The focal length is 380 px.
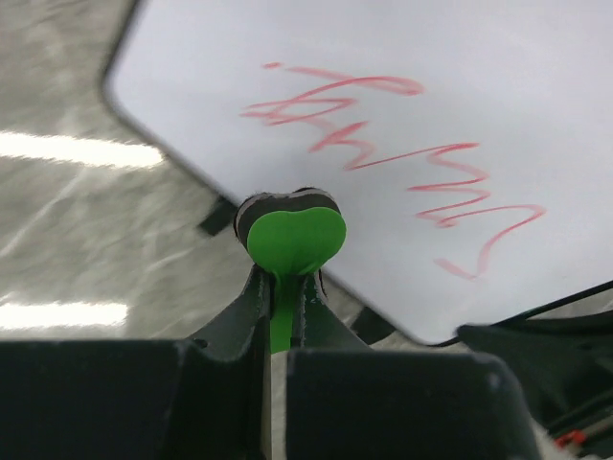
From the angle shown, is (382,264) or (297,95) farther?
(382,264)

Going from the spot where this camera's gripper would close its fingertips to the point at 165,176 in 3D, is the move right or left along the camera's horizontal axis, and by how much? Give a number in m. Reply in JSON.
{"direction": "left", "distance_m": 0.087}

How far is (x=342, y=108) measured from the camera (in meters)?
0.196

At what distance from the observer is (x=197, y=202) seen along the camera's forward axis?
0.258m

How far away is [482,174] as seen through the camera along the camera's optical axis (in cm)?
20.2

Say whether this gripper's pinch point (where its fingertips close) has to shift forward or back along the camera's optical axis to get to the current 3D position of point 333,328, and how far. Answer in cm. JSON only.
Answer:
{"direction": "back", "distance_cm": 6.0}

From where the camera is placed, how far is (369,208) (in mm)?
231

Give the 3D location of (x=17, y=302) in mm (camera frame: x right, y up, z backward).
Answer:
(-180, -44, -232)

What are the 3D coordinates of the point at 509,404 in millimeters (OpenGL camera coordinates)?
(19, -16, -34)

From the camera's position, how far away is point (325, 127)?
0.670 ft

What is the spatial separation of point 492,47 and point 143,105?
0.193m

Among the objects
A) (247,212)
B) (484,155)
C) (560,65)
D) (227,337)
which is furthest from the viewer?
(484,155)

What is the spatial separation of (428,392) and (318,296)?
80 millimetres

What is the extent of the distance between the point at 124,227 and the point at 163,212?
0.026 m

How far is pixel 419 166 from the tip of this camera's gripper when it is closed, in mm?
105

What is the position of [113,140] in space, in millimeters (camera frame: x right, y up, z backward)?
(-121, 58, -236)

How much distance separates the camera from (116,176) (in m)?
0.239

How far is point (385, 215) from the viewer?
9.12 inches

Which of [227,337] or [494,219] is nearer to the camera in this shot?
[227,337]

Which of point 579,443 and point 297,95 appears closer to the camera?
point 297,95

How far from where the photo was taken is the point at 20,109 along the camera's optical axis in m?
0.218

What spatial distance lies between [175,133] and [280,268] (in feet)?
0.482

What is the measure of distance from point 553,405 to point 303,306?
0.756 ft

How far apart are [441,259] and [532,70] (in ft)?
0.391

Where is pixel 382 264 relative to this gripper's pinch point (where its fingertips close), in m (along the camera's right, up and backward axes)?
(0.059, -0.005, -0.108)

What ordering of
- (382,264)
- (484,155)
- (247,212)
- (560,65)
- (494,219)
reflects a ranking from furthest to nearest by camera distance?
(382,264), (494,219), (484,155), (560,65), (247,212)

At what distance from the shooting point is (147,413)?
32mm
